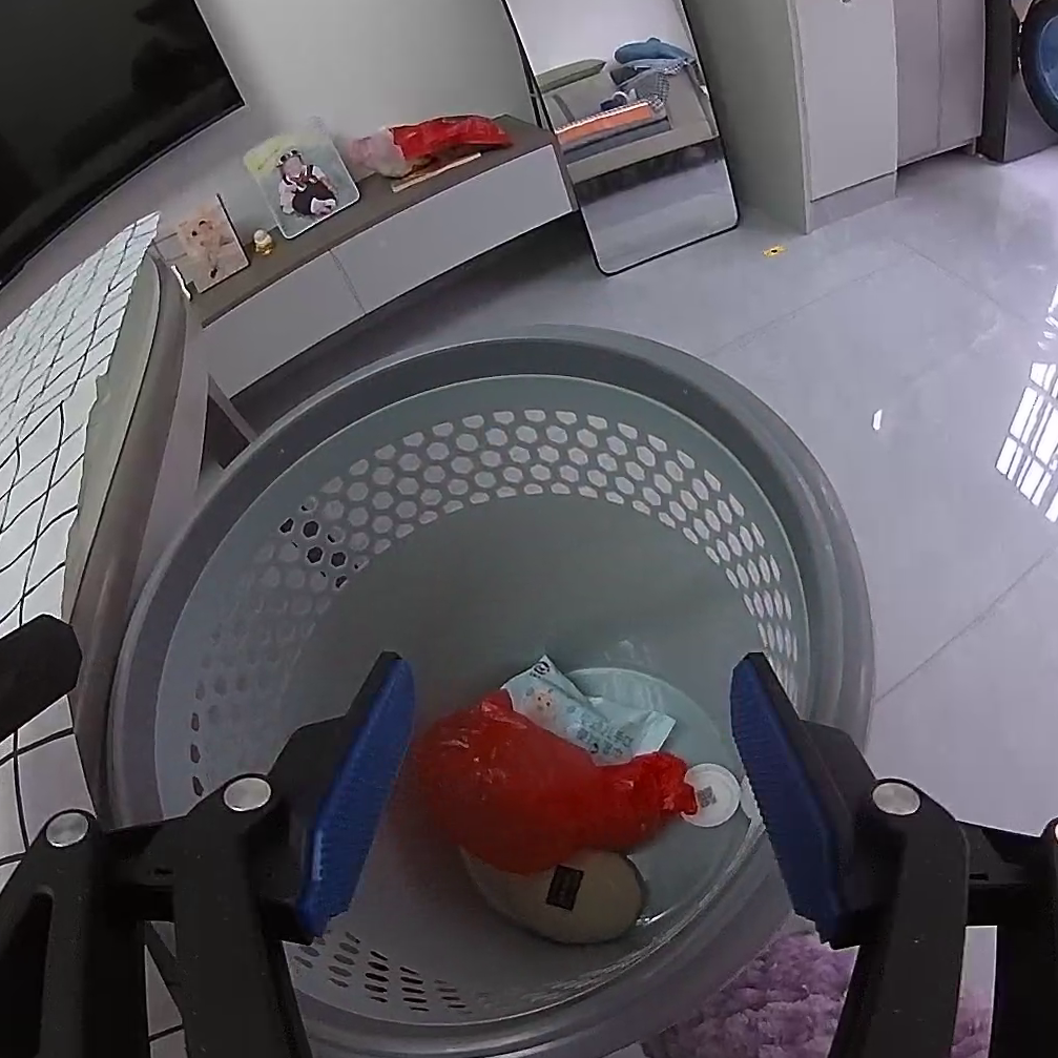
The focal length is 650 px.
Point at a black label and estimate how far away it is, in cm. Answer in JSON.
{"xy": [568, 897], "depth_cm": 31.5}
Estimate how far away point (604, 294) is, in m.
1.466
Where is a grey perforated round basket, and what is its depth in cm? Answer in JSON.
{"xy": [568, 350], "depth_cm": 24.3}
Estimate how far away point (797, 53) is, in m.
1.081
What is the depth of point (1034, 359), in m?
1.059
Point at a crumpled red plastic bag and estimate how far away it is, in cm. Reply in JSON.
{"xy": [527, 792], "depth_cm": 31.6}
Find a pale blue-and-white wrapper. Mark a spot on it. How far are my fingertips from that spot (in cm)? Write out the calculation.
Where the fingertips would meet: pixel (577, 698), depth ~ 12.9 cm
Pale blue-and-white wrapper: pixel (589, 706), depth ~ 39.4 cm
Forward = object depth - fingertip depth = 39.4 - 12.9 = 26.5 cm
Right of the fingertips ~ 1.0 cm
Down from the fingertips ~ 8.0 cm
Distance = sqrt(forward**2 + right**2 + down**2) = sqrt(26.5**2 + 1.0**2 + 8.0**2) = 27.7 cm
